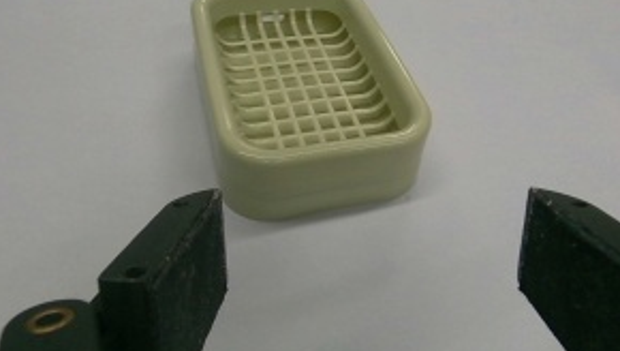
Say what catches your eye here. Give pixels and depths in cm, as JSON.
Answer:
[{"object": "soap dish", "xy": [311, 97], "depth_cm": 21.5}]

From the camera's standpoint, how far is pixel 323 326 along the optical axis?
6.20 inches

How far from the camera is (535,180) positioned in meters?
0.207

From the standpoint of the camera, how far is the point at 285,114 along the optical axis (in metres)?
0.205

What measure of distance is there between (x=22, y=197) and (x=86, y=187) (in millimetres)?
23

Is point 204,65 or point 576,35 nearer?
point 204,65

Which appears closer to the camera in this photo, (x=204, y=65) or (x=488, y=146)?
(x=204, y=65)

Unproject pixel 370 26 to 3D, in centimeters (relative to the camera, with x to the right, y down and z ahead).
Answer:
(2.9, -7.1, 22.2)

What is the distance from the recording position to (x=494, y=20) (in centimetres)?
29.3

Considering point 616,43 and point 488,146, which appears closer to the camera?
point 488,146

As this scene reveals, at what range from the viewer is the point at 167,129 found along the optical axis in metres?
0.213

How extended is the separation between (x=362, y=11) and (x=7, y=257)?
0.603 ft

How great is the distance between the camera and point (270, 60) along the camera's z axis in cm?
22.3

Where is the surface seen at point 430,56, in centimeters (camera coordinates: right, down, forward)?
(6.8, -6.7, 26.3)

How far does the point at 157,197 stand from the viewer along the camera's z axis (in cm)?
18.8

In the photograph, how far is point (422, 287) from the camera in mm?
169

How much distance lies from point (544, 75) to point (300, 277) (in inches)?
7.39

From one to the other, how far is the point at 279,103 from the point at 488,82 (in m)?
0.122
